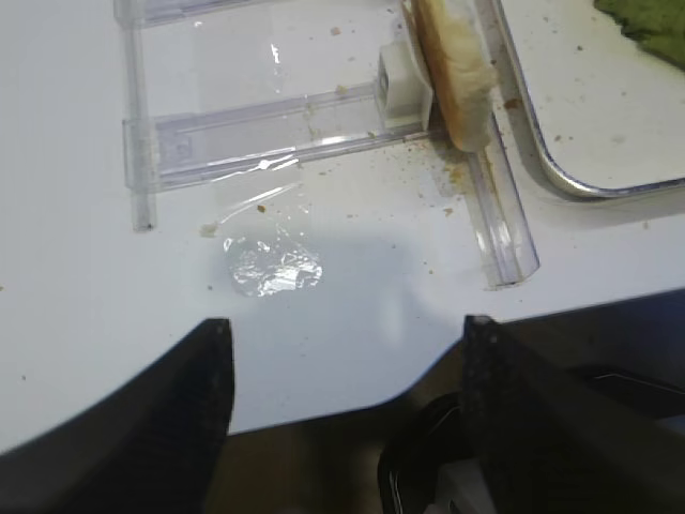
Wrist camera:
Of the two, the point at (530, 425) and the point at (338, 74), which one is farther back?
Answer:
The point at (338, 74), it's more distant.
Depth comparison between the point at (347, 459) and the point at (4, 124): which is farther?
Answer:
The point at (347, 459) is further.
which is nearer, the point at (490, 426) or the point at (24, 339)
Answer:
The point at (490, 426) sits closer.
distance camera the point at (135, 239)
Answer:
Approximately 26 centimetres.
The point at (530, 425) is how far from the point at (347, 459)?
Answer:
I'd say 89 centimetres.
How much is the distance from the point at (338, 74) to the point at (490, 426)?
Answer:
About 22 centimetres apart.
